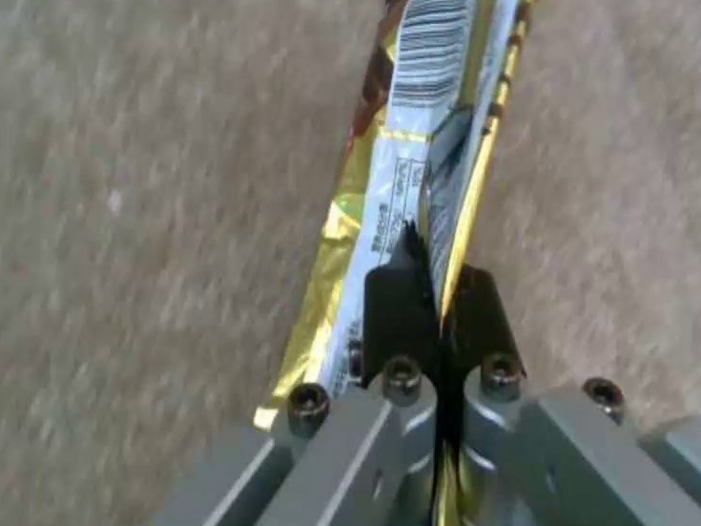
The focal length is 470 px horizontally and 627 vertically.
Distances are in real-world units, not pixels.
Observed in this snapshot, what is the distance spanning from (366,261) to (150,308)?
5.5cm

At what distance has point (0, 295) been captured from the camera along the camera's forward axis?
10.6cm

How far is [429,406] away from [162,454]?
6.3 centimetres

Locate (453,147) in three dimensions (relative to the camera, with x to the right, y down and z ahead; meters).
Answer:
(0.027, -0.022, 0.119)

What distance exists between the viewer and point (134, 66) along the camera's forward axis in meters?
0.129

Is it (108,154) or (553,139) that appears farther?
(553,139)

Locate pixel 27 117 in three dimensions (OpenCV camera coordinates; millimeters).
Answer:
(-79, -27, 119)

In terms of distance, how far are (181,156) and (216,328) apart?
0.120 feet

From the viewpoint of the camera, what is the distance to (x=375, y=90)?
0.137m

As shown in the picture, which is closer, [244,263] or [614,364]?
[244,263]

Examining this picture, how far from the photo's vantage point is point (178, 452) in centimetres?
11.1

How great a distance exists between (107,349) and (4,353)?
0.019 metres

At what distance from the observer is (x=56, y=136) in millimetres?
120

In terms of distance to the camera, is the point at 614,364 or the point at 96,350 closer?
the point at 96,350

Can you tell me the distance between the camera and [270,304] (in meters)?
0.127

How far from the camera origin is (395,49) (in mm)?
133

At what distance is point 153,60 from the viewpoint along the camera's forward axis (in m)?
0.131
